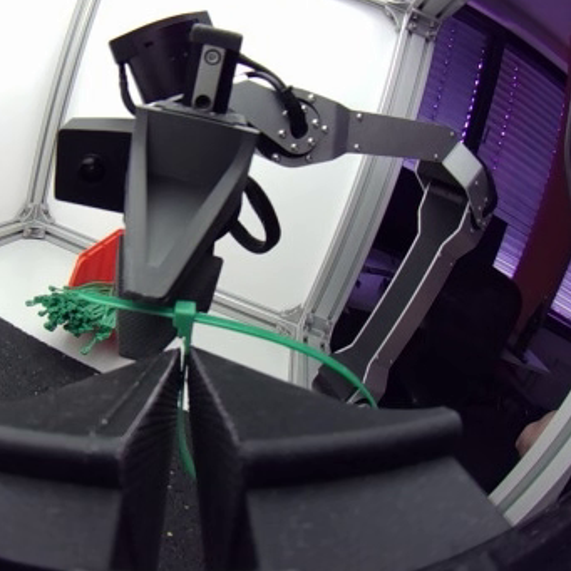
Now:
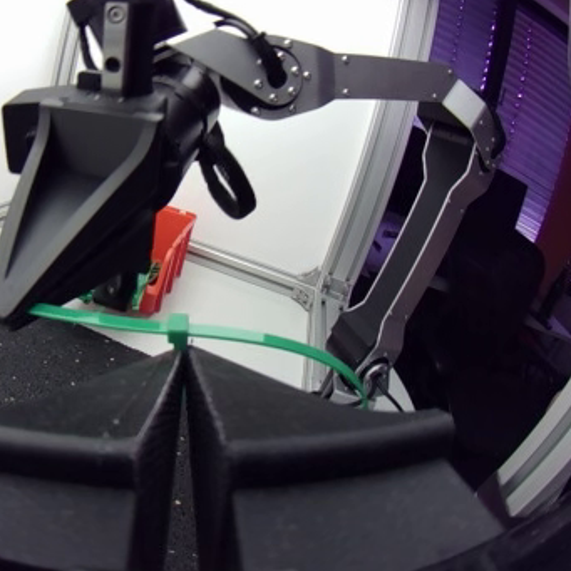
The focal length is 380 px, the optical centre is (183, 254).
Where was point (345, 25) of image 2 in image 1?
[340, 69]
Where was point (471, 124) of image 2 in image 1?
[467, 184]
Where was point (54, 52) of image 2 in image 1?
[51, 78]
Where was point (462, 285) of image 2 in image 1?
[440, 322]
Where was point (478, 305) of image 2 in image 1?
[455, 341]
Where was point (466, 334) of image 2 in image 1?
[443, 368]
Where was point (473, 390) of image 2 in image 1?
hidden
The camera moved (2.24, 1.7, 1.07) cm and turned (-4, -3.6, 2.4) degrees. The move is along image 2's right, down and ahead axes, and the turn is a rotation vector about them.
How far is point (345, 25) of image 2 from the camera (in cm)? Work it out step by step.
Match in image 1: (340, 69)
Lens distortion: too large to triangulate
Estimated depth ~ 60.4 cm
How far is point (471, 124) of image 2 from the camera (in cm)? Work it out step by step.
Match in image 1: (467, 184)
Lens distortion: too large to triangulate
Estimated depth ~ 26.6 cm
